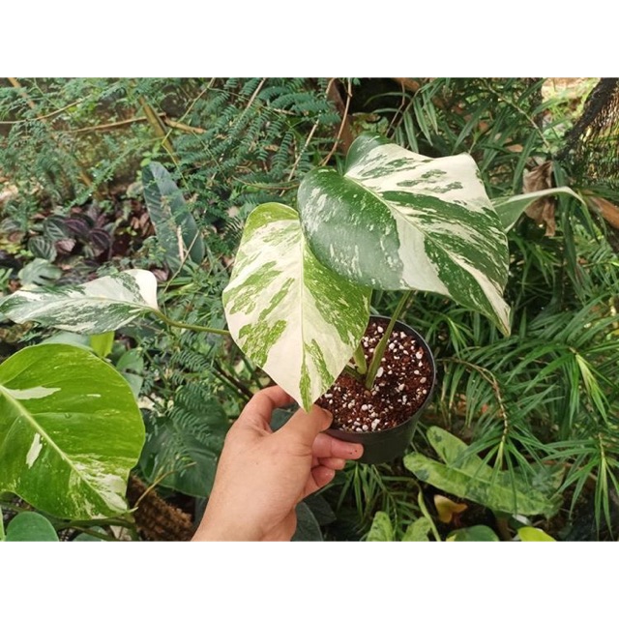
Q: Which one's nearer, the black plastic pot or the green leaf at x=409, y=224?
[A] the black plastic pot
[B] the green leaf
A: B
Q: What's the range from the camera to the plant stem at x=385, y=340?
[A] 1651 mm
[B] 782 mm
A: B
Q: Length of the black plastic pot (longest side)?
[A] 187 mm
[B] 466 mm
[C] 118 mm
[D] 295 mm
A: C
